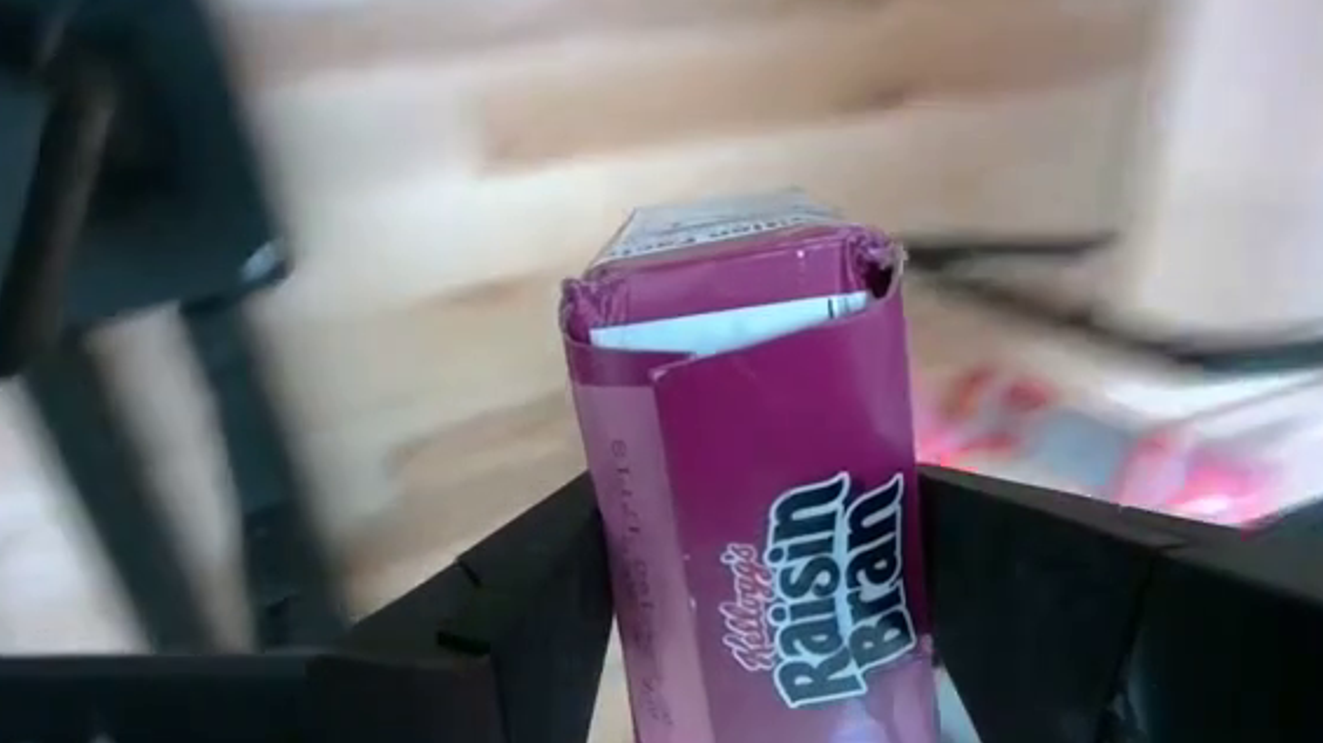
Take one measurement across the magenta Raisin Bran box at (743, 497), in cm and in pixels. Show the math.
True size ≈ 3.5 cm
Edge pixels: (600, 509), (916, 483)
Apparent size = sqrt((916 - 600)^2 + (509 - 483)^2) = 317 px
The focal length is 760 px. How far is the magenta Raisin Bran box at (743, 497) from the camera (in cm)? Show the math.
Distance = focal length * true size / apparent size = 760 * 3.5 / 317 = 8.4 cm
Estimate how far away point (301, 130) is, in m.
0.26
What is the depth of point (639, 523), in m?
0.08
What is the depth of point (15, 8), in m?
0.21
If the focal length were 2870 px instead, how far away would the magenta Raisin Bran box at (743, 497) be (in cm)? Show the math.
Distance = focal length * true size / apparent size = 2870 * 3.5 / 317 = 31.7 cm
